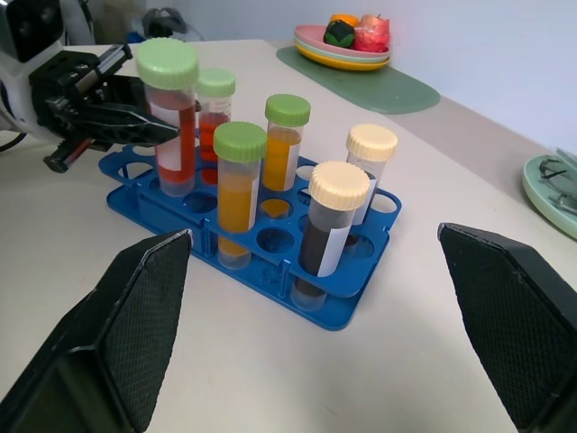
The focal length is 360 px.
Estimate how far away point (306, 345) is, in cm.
25.2
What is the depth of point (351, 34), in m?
0.695
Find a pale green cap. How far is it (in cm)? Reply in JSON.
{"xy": [167, 62], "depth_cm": 21.1}
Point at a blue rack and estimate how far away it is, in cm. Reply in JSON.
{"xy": [273, 241], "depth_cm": 27.2}
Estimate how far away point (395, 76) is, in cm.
72.9
